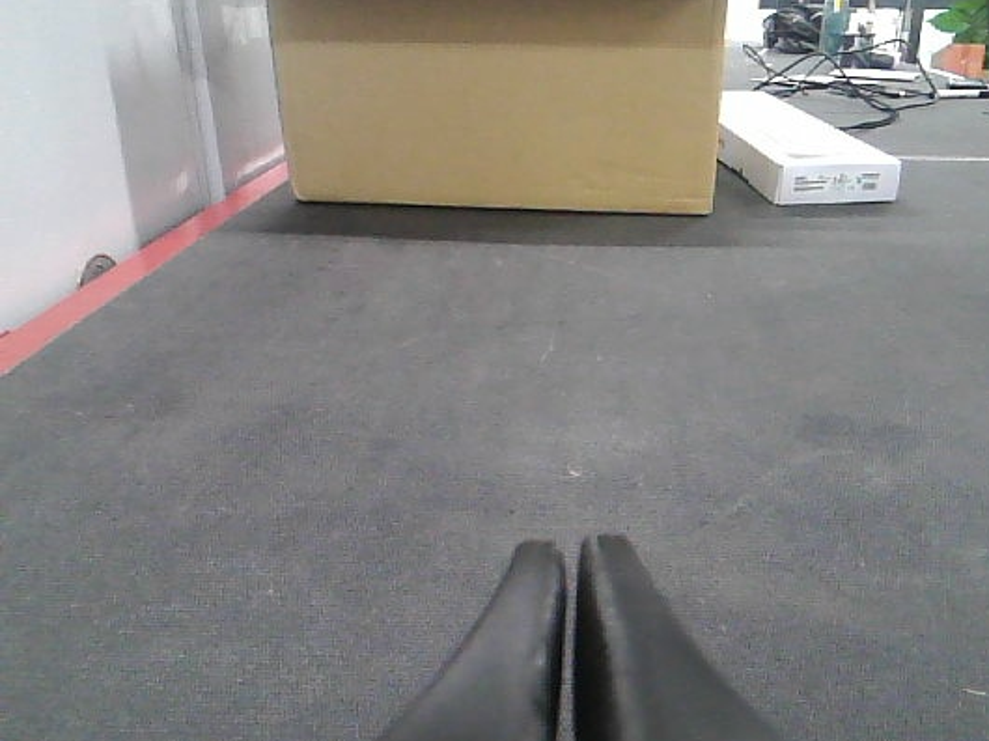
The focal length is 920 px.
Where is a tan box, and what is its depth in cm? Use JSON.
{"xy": [542, 84], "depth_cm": 93.5}
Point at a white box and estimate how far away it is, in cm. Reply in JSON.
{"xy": [793, 157], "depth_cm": 104.8}
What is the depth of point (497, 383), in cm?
58.7
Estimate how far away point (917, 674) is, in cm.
35.0
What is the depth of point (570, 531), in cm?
43.3
